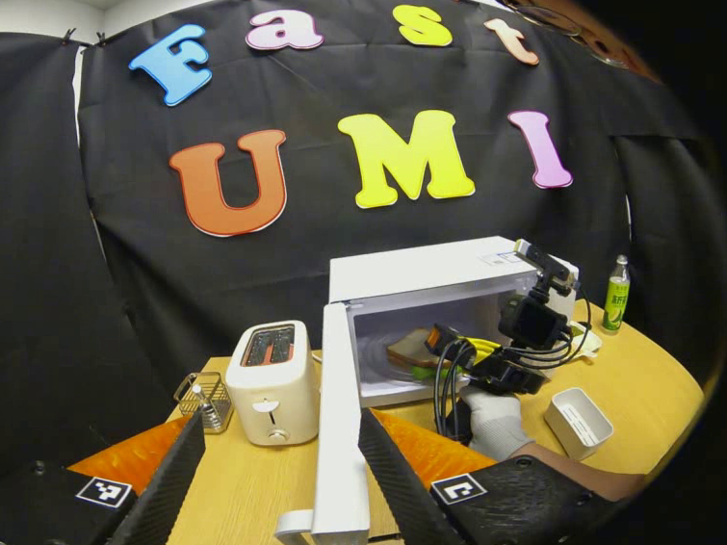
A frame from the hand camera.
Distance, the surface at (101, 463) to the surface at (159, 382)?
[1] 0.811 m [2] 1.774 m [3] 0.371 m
1
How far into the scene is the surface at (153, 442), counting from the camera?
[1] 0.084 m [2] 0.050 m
1
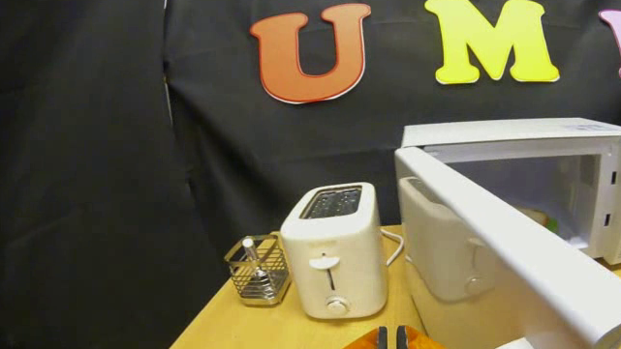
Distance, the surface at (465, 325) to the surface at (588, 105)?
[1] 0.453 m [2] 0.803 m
2
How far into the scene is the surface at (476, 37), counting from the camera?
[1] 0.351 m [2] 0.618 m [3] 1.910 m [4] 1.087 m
2
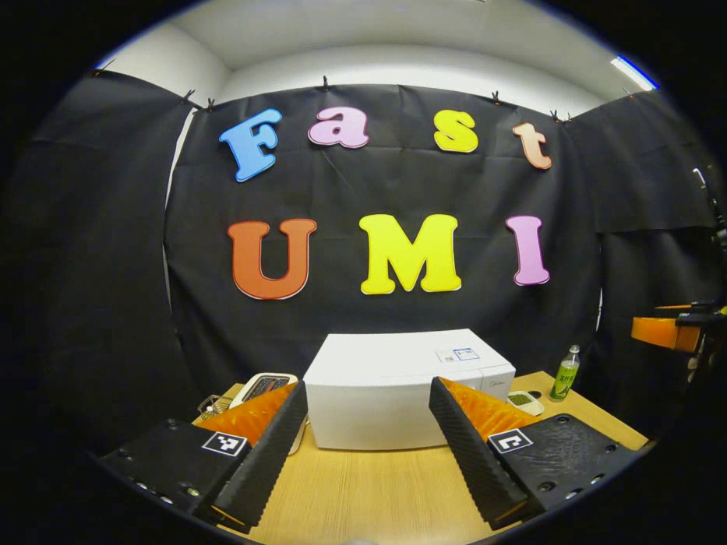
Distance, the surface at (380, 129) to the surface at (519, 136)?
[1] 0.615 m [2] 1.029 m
1
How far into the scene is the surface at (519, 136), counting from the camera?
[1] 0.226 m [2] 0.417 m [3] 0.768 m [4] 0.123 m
3
